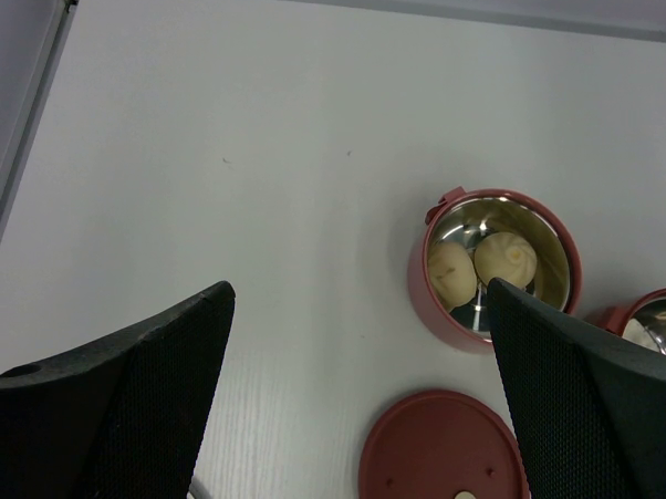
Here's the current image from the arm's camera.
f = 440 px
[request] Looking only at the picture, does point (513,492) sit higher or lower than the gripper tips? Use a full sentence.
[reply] Point (513,492) is lower in the picture.
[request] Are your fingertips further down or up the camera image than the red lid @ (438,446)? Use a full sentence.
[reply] The fingertips are further up in the camera image.
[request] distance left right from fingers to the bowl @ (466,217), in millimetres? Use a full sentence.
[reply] The lateral shift required before the jaws line up with the bowl @ (466,217) is 102 millimetres to the right.
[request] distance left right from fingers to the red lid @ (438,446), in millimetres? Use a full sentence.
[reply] The lateral shift required before the jaws line up with the red lid @ (438,446) is 70 millimetres to the right.
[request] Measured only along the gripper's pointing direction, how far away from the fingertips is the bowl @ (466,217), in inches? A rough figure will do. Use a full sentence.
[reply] Moving straight along its axis, the tool tip reaches the level of the bowl @ (466,217) after 8 inches.
